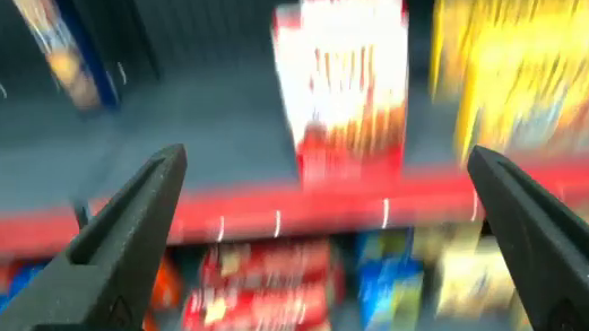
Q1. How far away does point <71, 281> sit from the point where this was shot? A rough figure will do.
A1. 7cm.

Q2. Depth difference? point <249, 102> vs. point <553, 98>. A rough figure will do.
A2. 15cm.

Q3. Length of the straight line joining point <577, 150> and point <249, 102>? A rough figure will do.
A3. 35cm.

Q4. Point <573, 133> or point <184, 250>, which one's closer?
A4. Point <573, 133>.

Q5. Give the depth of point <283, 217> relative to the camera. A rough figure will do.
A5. 37cm.

